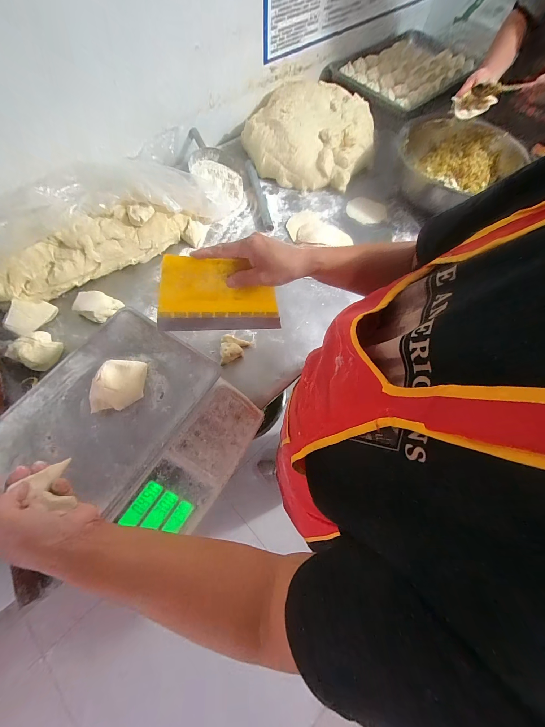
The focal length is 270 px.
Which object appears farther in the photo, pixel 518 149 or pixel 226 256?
pixel 518 149

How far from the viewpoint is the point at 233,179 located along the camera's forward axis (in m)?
0.789

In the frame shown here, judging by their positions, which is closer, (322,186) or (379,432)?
(379,432)

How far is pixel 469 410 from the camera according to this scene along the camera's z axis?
0.155 metres

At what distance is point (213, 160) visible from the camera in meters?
0.799

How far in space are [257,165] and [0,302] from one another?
0.767 metres

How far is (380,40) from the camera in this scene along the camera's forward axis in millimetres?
1196

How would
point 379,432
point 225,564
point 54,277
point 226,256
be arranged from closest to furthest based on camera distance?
point 379,432
point 225,564
point 226,256
point 54,277

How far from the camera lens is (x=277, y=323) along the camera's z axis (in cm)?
46.0

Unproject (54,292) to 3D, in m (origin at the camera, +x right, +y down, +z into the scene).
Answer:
(-0.509, -0.165, 0.620)

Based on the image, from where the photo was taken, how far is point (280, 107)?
85.3 centimetres

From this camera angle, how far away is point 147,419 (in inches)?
17.44

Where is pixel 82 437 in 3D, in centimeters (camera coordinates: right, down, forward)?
(-30.4, 11.8, 42.5)

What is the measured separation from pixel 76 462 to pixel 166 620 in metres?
0.274

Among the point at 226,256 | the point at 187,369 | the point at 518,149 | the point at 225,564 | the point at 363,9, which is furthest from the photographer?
the point at 363,9

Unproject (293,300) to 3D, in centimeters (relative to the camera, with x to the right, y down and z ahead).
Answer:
(5.5, -15.9, 67.3)

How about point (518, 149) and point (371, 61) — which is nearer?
point (518, 149)

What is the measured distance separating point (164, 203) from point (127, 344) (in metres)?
0.400

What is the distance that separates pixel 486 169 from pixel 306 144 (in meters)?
0.547

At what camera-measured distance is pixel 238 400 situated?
504 mm

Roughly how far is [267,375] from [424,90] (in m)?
1.242

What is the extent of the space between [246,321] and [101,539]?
333mm

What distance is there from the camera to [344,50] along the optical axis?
108.8cm
